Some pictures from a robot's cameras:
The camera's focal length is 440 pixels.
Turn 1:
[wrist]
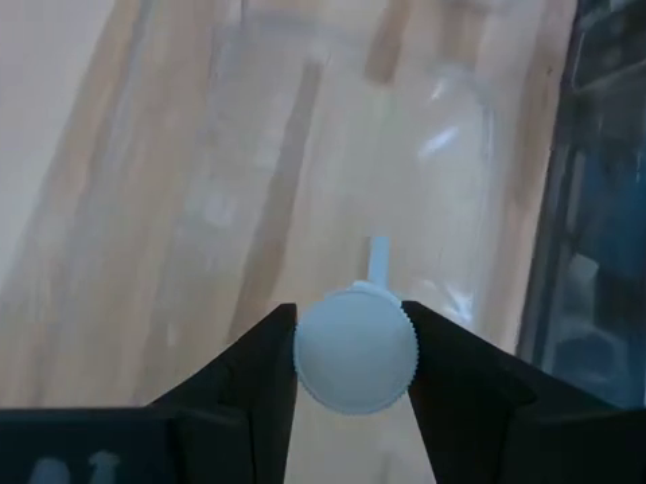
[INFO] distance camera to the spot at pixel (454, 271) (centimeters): 22
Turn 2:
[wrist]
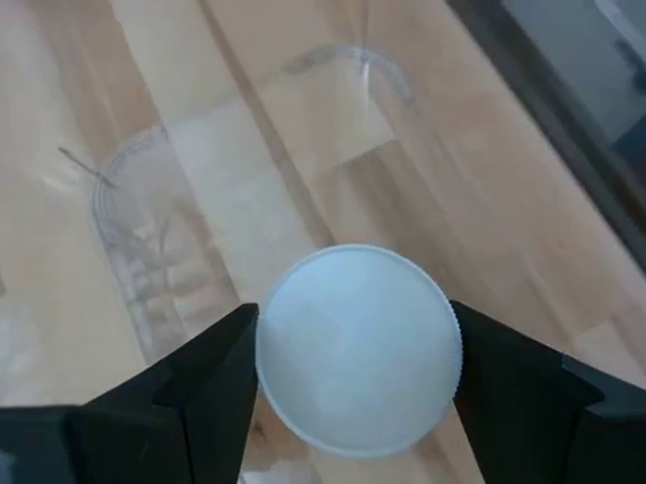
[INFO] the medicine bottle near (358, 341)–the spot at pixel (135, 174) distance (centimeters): 14
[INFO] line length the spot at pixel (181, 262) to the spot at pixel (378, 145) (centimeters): 9
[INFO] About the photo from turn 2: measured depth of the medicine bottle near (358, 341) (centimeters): 9
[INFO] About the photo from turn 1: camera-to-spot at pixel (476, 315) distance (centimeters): 22
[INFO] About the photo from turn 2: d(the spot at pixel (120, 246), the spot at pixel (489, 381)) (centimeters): 15
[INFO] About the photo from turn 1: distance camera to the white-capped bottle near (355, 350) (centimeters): 8
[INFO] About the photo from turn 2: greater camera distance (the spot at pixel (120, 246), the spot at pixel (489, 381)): spot at pixel (120, 246)
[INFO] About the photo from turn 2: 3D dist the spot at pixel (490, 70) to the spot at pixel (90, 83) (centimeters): 18
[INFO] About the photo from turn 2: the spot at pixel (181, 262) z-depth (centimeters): 17
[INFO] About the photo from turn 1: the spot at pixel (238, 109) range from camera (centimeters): 20
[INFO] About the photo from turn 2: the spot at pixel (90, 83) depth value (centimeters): 20
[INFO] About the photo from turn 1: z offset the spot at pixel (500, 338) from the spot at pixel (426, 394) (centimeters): 13
